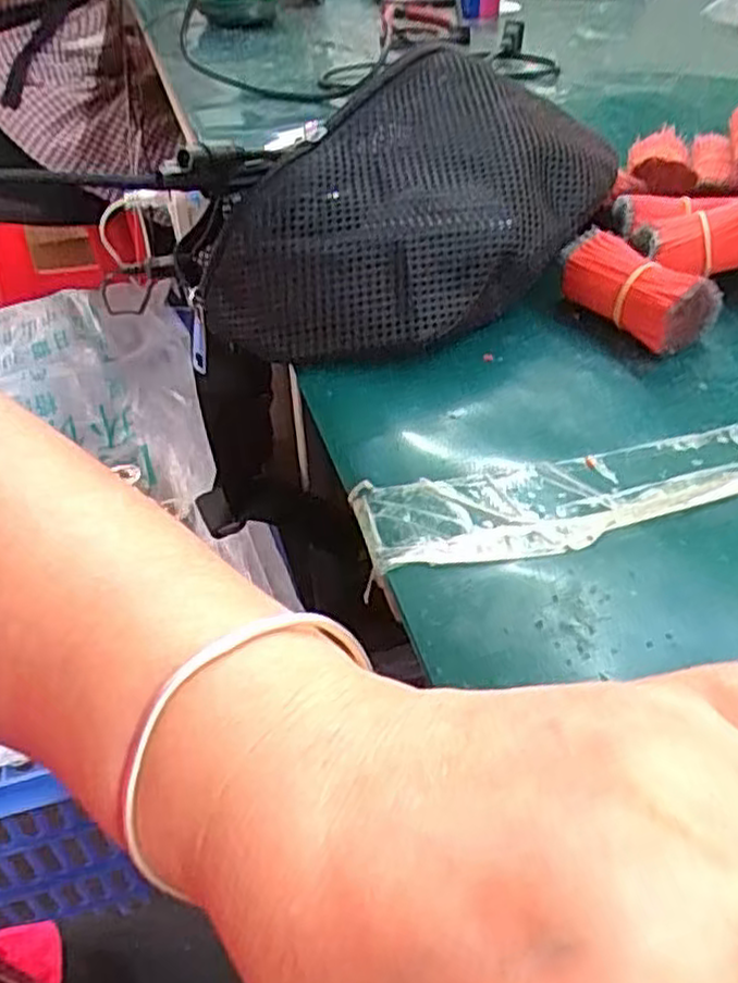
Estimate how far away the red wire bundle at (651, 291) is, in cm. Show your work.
Endpoints: (562, 251), (712, 321)
Real size ≈ 8.0 cm
Size in the image = √((712 - 562)² + (321 - 251)²) = 166 px
Focal length ≈ 790 px
Distance from the camera = focal length · real size / size in the image = 790 · 8.0 / 166 = 38.1 cm
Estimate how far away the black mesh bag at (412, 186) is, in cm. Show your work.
Endpoints: (260, 357), (549, 99)
Real size ≈ 19.3 cm
Size in the image = √((549 - 260)² + (357 - 99)²) = 387 px
Distance from the camera = focal length · real size / size in the image = 790 · 19.3 / 387 = 39.4 cm
